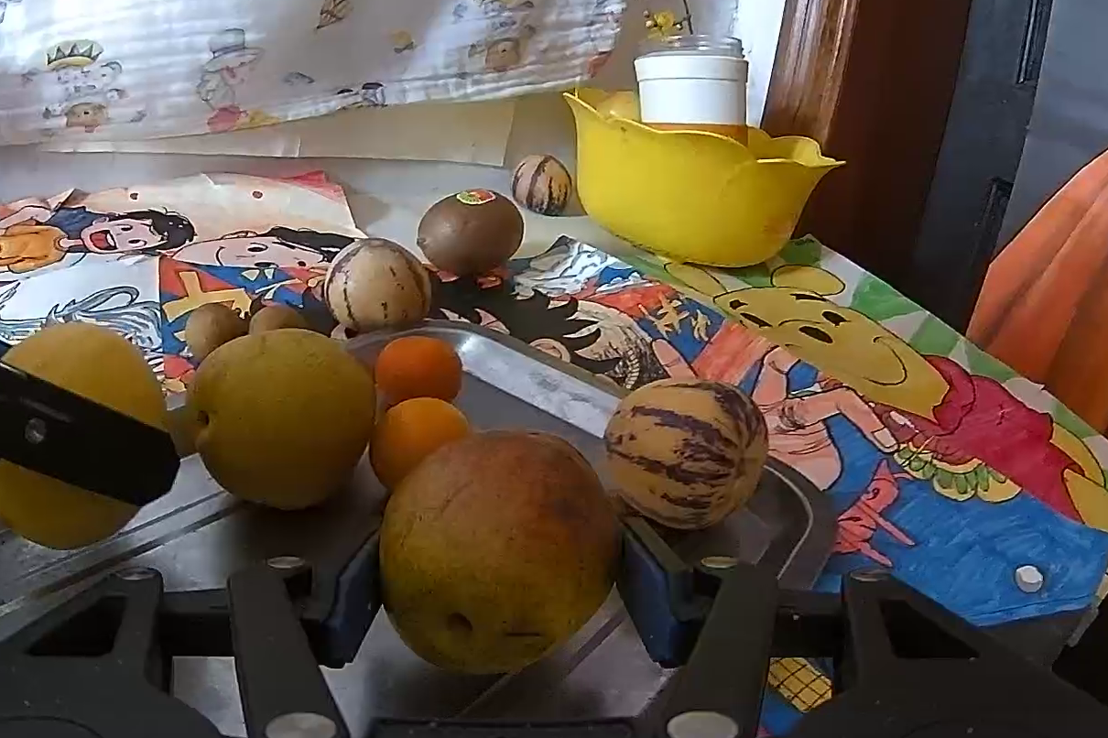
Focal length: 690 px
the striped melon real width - 5 centimeters
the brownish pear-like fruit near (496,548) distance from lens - 11 centimeters
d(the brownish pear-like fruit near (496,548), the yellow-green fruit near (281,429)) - 9 centimeters
